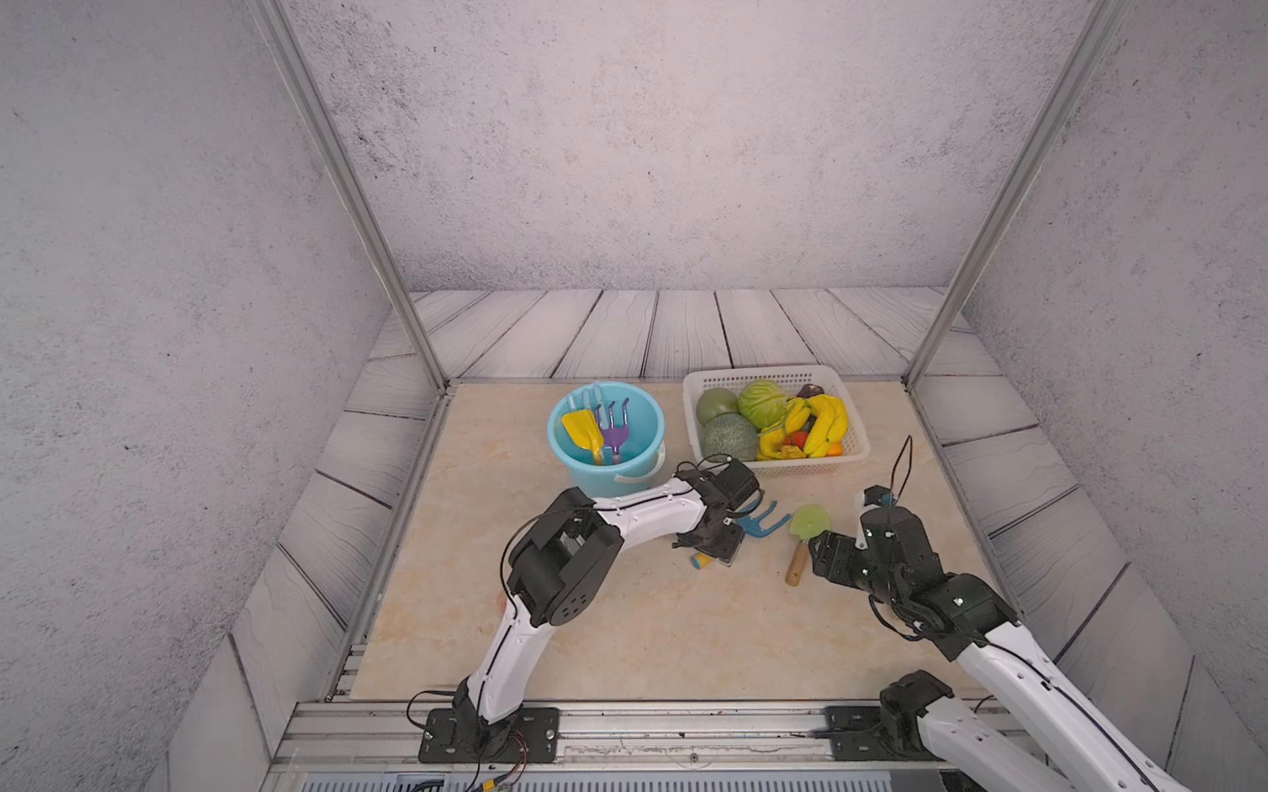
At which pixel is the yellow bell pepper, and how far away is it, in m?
(771, 440), 1.047 m
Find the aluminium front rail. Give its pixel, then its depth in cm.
(306, 734), 76.9 cm
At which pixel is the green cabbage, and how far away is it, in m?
(763, 402), 1.007 m
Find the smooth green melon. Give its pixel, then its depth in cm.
(716, 400), 109.2 cm
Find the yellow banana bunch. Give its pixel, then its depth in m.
(830, 425), 0.988 m
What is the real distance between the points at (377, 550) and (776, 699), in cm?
79.1
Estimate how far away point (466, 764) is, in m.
0.72
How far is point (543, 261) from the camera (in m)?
1.03
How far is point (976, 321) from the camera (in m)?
1.04
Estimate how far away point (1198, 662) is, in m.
0.62
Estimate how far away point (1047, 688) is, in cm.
46.4
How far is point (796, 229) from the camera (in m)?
0.97
